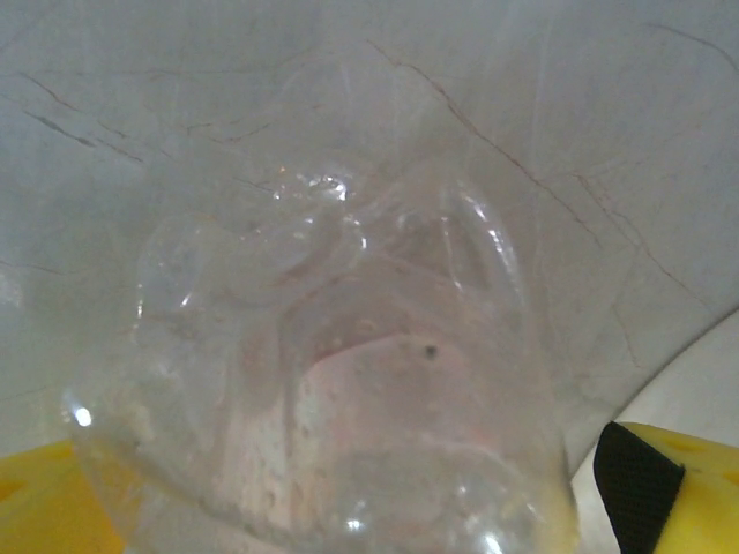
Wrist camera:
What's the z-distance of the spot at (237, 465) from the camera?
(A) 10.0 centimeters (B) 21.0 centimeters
A
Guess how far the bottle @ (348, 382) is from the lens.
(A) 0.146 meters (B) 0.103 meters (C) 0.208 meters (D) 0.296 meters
B
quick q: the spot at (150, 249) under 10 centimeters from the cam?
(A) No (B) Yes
B
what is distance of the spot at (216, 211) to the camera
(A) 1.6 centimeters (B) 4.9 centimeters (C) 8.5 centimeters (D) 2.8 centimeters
C
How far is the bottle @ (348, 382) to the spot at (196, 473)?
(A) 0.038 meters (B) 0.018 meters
A
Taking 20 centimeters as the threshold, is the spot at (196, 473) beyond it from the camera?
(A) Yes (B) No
B
